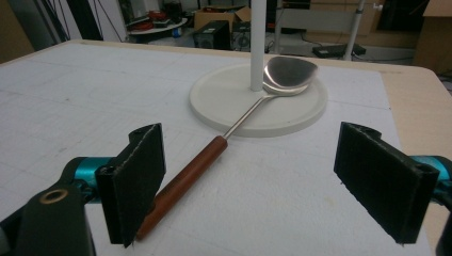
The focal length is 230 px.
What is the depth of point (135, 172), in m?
0.075
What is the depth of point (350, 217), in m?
0.195
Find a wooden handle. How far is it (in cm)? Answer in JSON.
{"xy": [173, 191], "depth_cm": 20.7}
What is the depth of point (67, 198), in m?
0.059
